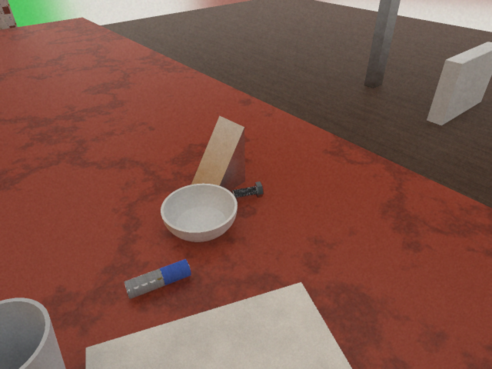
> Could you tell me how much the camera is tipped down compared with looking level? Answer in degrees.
36
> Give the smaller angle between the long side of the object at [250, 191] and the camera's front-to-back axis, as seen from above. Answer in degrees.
75
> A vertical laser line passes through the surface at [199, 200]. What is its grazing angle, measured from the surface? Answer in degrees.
36
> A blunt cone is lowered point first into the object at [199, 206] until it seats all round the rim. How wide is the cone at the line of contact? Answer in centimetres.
8.5
